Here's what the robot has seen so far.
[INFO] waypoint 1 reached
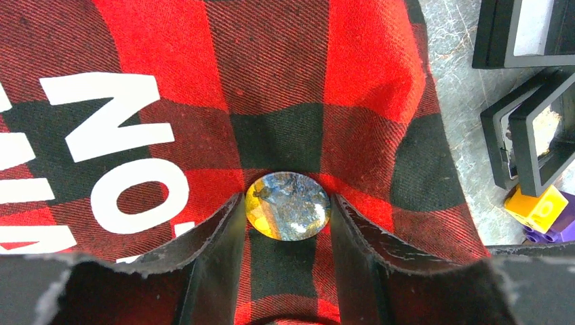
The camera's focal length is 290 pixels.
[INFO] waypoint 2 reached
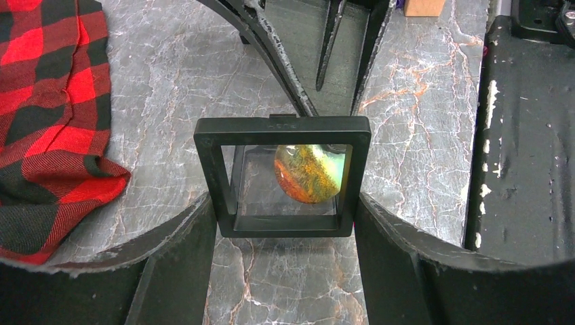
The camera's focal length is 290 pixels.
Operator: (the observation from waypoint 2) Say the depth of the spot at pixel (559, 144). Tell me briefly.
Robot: Somewhere near 192 millimeters.
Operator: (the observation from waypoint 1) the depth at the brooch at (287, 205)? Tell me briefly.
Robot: Maybe 136 millimeters.
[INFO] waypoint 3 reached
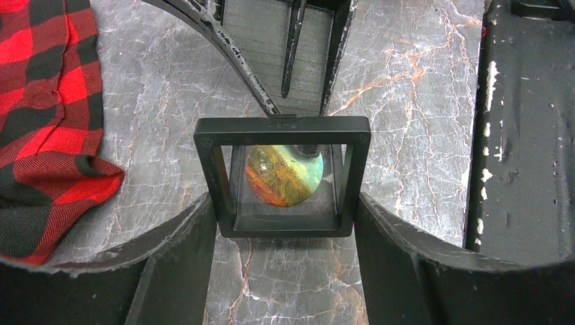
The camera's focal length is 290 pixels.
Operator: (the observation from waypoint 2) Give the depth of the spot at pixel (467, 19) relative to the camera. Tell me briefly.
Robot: Close to 255 millimeters.
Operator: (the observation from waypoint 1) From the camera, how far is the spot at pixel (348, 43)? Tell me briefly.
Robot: Roughly 106 millimeters.
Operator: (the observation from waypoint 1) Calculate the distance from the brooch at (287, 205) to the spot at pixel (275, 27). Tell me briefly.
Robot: ~75 millimeters
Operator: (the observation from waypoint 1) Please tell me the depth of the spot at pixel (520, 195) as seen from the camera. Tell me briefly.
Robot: 233 millimeters.
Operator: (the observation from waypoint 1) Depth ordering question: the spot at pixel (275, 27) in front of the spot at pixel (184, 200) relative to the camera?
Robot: yep
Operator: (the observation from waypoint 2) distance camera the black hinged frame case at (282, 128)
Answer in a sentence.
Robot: I'd estimate 111 millimeters.
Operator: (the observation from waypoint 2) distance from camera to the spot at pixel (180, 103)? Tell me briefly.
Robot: 239 millimeters.
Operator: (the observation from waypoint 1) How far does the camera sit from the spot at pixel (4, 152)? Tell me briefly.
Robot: Close to 104 millimeters.
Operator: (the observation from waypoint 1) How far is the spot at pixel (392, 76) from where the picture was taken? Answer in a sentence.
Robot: I'd say 107 millimeters.
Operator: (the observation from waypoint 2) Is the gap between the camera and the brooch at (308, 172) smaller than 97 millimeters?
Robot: nope
